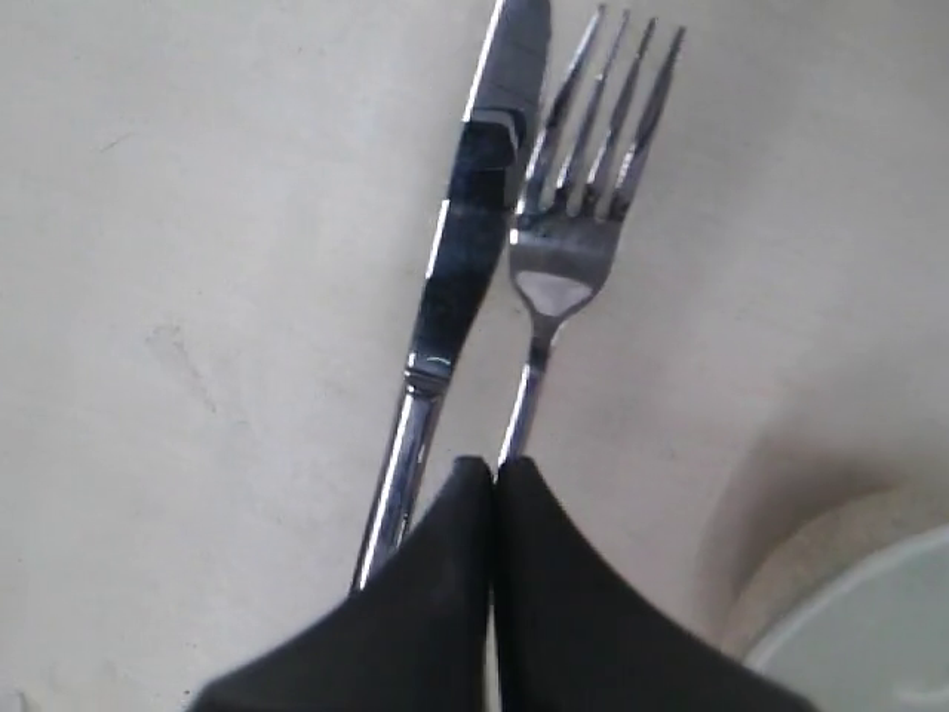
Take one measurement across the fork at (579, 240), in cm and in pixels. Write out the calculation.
Real size ≈ 2.5 cm
Endpoints: (515, 219), (615, 253)
Size in pixels = √((615 - 515)² + (253 - 219)²) = 106 px
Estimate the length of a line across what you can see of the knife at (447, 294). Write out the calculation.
Real size ≈ 1.4 cm
Endpoints: (424, 289), (480, 303)
Size in pixels = √((480 - 424)² + (303 - 289)²) = 58 px
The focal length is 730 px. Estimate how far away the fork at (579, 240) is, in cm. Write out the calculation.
Depth = focal length · real size / size in pixels = 730 · 2.5 / 106 = 17.2 cm
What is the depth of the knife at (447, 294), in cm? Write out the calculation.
Depth = focal length · real size / size in pixels = 730 · 1.4 / 58 = 17.6 cm
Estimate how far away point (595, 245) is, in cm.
17.3
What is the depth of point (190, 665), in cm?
20.7
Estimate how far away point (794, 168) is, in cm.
16.8
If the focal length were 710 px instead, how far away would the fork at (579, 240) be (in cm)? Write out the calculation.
Depth = focal length · real size / size in pixels = 710 · 2.5 / 106 = 16.7 cm
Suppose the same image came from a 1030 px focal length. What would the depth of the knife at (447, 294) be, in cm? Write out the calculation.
Depth = focal length · real size / size in pixels = 1030 · 1.4 / 58 = 24.9 cm
